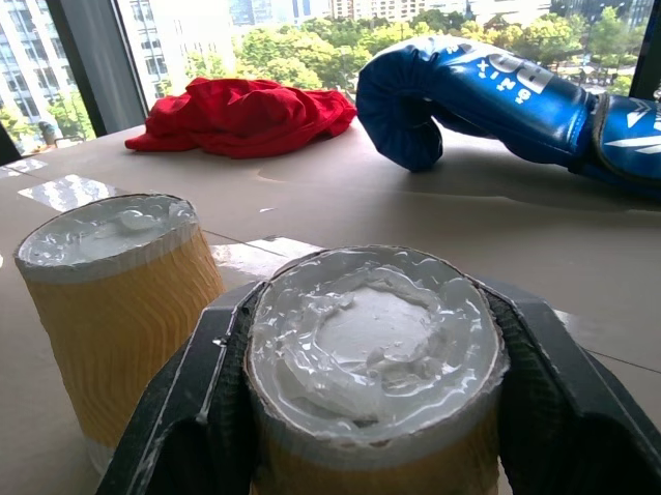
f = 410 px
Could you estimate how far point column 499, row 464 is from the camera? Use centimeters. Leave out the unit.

7.4

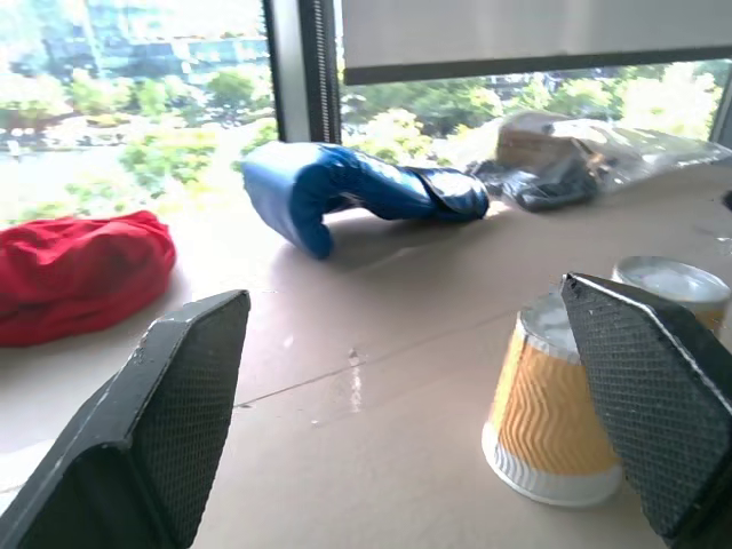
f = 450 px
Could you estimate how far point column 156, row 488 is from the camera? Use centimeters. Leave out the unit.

6.1

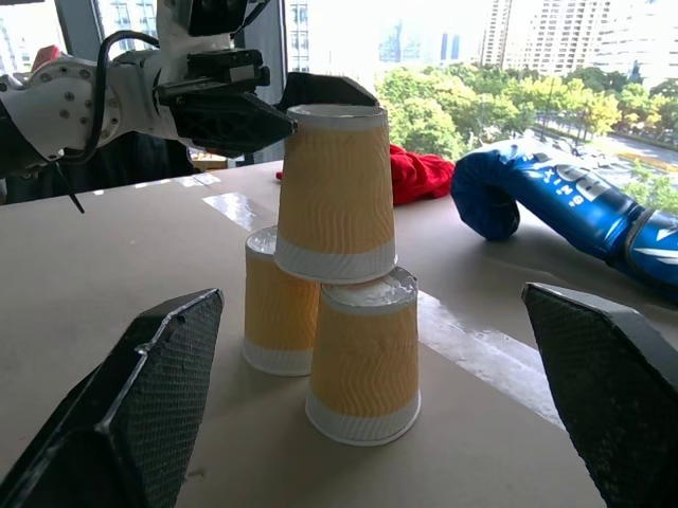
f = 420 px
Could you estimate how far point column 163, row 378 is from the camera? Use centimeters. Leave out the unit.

7.0

